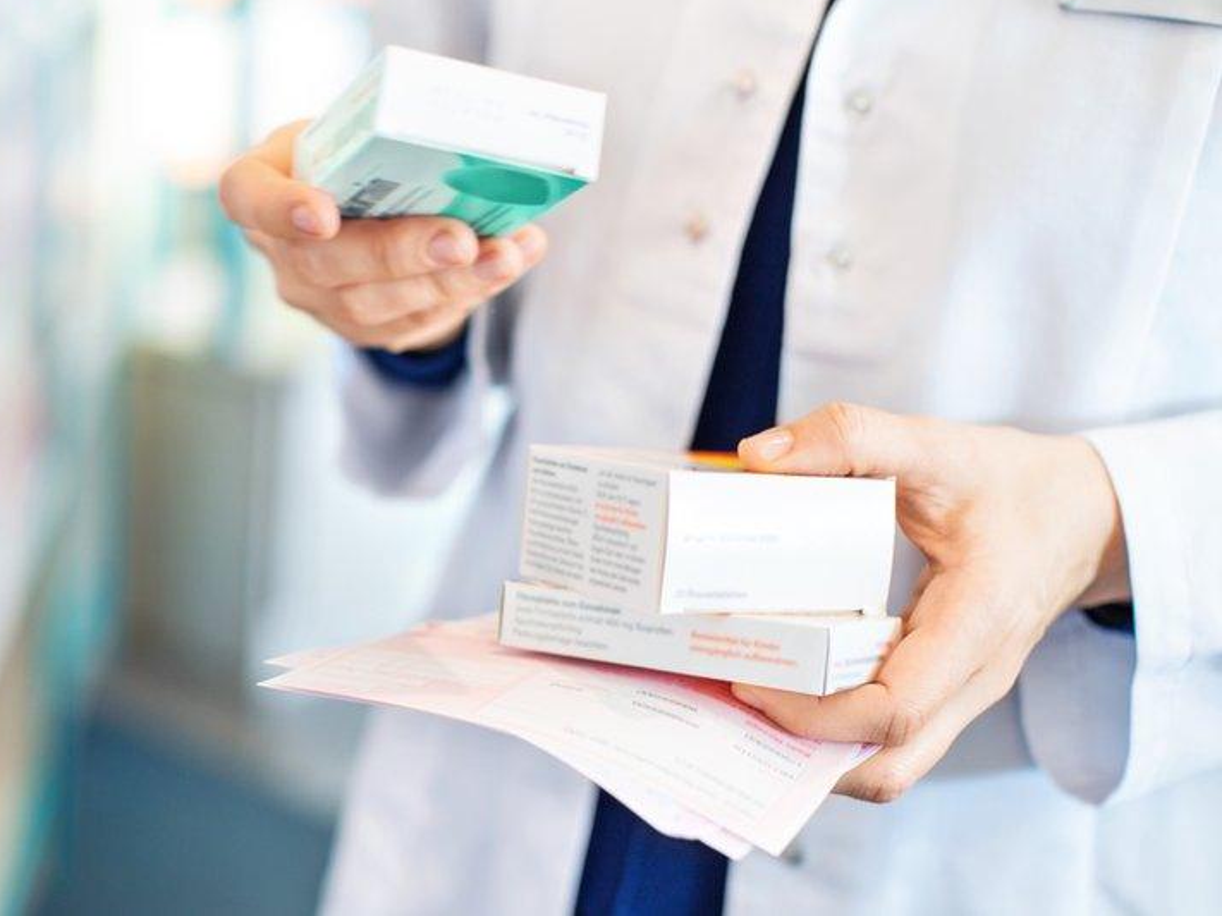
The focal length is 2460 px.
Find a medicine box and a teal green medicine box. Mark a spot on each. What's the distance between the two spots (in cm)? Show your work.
Medicine box: at (700, 641), depth: about 72.7 cm
Teal green medicine box: at (451, 143), depth: about 67.9 cm
Gap across the image: about 16.0 cm
Depth gap = 72.7 - 67.9 = 4.8 cm
Distance = sqrt(gap across the image^2 + depth gap^2) = sqrt(16.0^2 + 4.8^2) = 16.7 cm
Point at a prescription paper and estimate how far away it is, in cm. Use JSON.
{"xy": [602, 729], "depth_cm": 70.5}
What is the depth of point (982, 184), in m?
0.798
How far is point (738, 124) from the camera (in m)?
0.843
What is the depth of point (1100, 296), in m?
0.787
